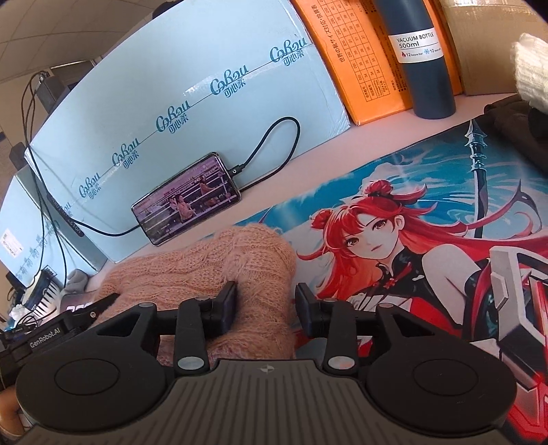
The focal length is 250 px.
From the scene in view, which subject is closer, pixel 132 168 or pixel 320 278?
pixel 320 278

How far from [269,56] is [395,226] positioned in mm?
254

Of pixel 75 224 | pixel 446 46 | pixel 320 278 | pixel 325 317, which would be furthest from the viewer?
pixel 75 224

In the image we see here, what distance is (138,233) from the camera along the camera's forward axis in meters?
0.381

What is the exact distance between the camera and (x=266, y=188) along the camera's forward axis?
1.072ft

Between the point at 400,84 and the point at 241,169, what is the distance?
10.28 inches

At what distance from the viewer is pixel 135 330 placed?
6.8cm

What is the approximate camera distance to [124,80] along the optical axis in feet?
0.843

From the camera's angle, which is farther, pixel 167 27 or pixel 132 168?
pixel 132 168

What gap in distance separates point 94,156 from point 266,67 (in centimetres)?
27.1

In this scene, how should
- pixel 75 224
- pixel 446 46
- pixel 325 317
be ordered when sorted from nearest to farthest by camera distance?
1. pixel 325 317
2. pixel 446 46
3. pixel 75 224

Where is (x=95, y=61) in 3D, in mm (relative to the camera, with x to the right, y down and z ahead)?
(-2802, -2760, 2841)

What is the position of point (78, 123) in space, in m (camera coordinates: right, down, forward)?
(-0.268, -0.150, 0.272)

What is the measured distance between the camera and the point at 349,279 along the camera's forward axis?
0.162 meters

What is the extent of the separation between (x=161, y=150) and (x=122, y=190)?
9.2cm

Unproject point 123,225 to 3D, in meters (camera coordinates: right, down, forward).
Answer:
(-0.228, -0.005, 0.369)

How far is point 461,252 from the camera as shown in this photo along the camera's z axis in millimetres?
125

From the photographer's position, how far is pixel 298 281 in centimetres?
18.3

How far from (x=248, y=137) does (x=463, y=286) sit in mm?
295

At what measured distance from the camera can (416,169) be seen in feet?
0.670

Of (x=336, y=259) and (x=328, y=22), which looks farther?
(x=328, y=22)

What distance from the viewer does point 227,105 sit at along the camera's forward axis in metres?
0.299

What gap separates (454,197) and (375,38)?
24.9 centimetres
